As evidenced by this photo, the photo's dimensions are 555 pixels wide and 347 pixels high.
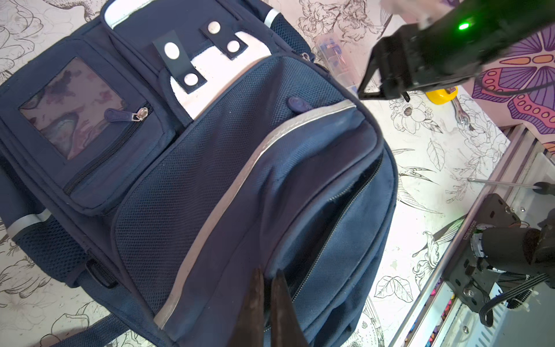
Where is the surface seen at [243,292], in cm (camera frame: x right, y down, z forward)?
(-1.4, 7.1, 11.9)

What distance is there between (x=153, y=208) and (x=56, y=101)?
0.526 feet

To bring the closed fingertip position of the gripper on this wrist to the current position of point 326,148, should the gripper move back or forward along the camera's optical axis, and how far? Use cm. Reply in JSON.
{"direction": "forward", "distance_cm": 4.2}

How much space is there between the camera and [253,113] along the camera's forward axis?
0.598 feet

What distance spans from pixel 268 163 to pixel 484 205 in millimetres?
465

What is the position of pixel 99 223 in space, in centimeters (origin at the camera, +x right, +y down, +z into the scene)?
(-15.4, 4.7, 17.9)

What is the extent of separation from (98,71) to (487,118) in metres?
0.69

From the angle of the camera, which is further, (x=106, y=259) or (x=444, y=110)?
(x=444, y=110)

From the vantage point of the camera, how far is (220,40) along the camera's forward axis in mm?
231

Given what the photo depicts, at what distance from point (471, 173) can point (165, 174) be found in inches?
20.78

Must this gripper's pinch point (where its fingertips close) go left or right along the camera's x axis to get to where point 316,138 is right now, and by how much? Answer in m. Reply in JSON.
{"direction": "right", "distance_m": 0.035}

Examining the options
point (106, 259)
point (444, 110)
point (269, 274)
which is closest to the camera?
point (269, 274)

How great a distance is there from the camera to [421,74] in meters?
0.21

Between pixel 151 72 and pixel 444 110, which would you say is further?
pixel 444 110

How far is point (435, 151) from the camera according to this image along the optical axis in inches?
14.56

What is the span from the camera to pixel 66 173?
7.37 inches

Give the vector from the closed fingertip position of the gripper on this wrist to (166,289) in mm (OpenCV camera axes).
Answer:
(-78, 38, 60)

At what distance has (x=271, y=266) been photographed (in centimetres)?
8.8

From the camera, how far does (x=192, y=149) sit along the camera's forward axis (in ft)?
0.60

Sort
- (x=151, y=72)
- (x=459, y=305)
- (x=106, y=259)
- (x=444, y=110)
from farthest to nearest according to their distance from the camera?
(x=444, y=110) → (x=459, y=305) → (x=151, y=72) → (x=106, y=259)

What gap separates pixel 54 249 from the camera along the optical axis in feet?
0.62

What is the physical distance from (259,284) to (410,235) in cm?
34.3

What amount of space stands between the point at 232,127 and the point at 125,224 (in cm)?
12.1

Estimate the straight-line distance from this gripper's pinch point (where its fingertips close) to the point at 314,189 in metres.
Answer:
0.05

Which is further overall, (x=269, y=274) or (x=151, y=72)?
(x=151, y=72)

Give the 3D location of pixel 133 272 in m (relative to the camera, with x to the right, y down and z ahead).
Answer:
(-0.108, 0.079, 0.159)

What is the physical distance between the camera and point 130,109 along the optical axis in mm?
201
